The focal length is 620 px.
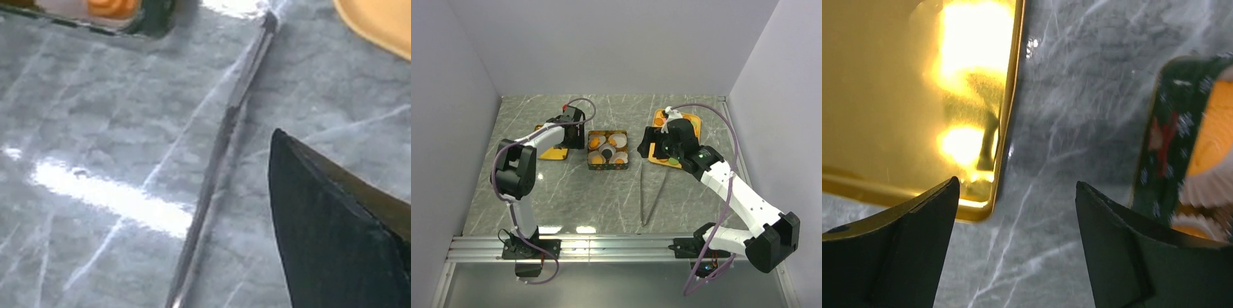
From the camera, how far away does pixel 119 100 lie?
1.191ft

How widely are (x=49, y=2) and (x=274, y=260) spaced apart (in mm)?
192

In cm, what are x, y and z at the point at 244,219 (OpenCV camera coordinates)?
(2.0, 3.5, 35.2)

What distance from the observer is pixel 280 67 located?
1.113ft

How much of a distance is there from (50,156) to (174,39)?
0.350 feet

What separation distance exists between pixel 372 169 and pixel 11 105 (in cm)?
21.7

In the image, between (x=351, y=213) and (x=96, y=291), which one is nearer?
(x=351, y=213)

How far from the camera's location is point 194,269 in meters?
0.362

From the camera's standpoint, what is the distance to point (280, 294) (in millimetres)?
352

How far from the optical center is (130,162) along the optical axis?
1.197ft

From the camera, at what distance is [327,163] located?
12.5 centimetres

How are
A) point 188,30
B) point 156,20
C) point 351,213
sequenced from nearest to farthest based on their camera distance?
1. point 351,213
2. point 156,20
3. point 188,30

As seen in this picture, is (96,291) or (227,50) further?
(96,291)

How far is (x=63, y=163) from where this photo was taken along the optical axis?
375 millimetres

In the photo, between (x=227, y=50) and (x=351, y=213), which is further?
(x=227, y=50)

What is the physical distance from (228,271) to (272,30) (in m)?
0.135

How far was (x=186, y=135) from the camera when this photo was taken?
1.165 feet

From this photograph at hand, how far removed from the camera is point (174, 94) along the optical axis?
355mm

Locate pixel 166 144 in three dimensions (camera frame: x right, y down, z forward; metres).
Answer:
(-0.023, -0.006, 0.358)

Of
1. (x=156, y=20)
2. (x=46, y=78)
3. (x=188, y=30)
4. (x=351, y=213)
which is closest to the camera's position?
(x=351, y=213)

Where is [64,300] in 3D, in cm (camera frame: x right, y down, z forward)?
(-8.7, 9.0, 38.4)

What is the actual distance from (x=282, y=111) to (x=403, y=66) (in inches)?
2.59

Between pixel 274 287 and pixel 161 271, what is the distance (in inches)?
2.52
